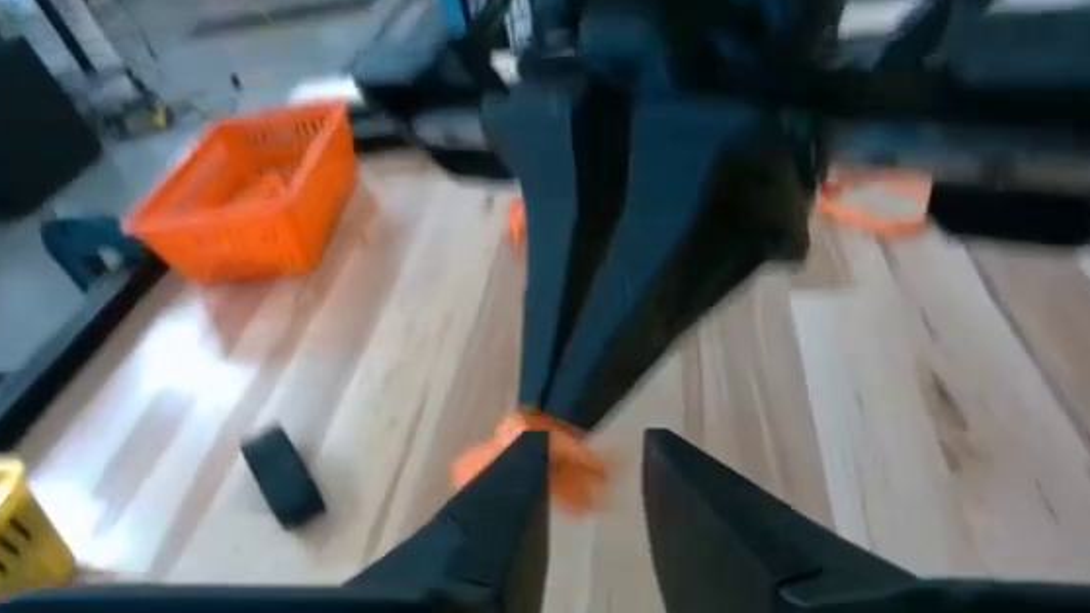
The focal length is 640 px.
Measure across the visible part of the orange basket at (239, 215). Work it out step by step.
Physical size ≈ 14.5 cm
Opposite edges: (133, 213), (354, 182)
Apparent size = √((354 - 133)² + (213 - 182)²) = 223 px
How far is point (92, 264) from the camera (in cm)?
45.7
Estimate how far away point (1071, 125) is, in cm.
10.5
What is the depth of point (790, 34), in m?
0.14
